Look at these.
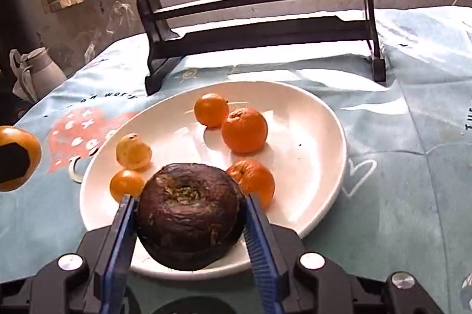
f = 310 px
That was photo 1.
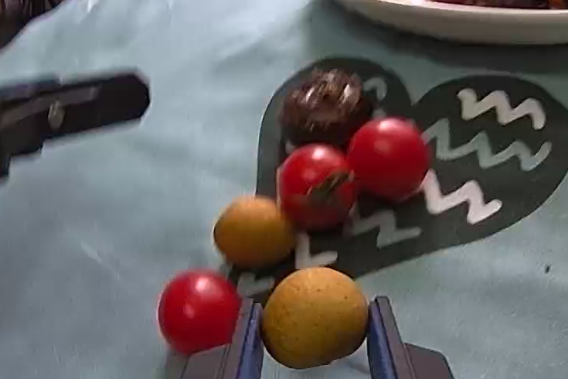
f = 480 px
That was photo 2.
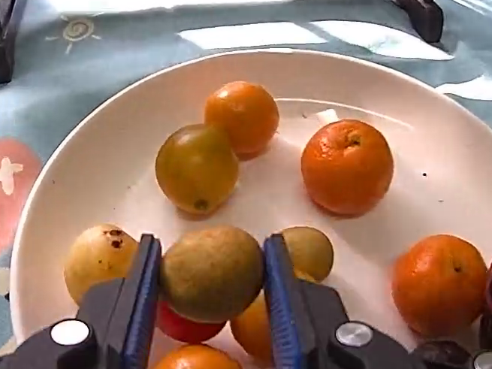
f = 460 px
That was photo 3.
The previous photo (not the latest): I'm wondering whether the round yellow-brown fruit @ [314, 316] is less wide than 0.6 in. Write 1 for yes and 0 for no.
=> 0
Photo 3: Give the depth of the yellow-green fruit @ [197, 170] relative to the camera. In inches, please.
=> Estimated at 8.0 in.
